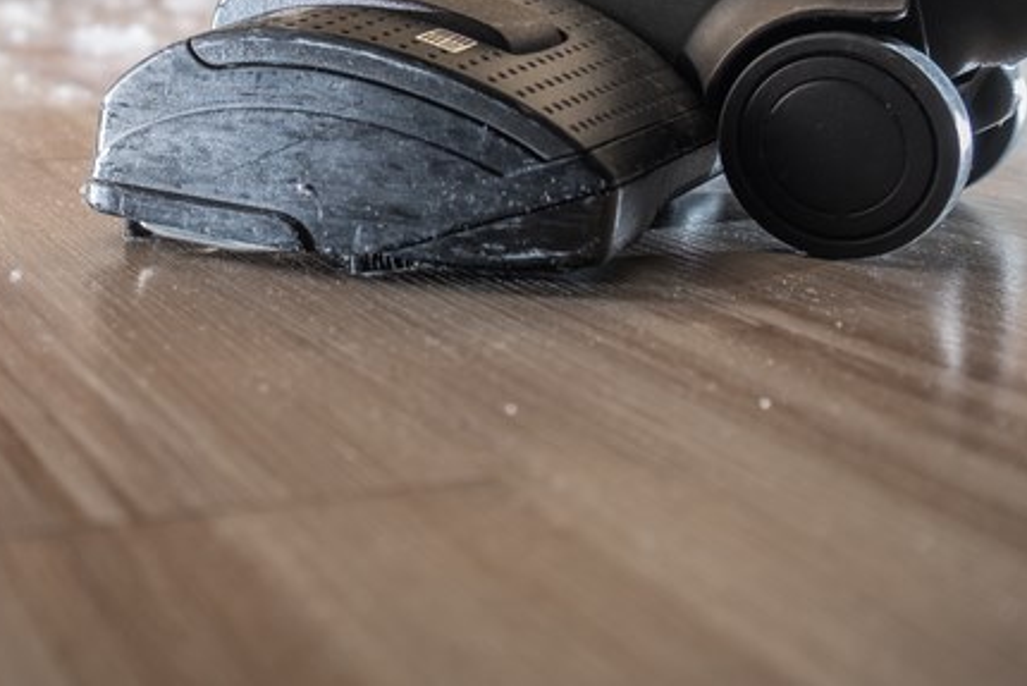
The black rubber wheel at pixel x=846, y=144 lies at roughly 57.2 cm from the camera.
Measured across, the black rubber wheel at pixel x=846, y=144 comes to 5.6 cm.
The black plastic housing at pixel x=402, y=127 lies at roughly 55.4 cm from the camera.
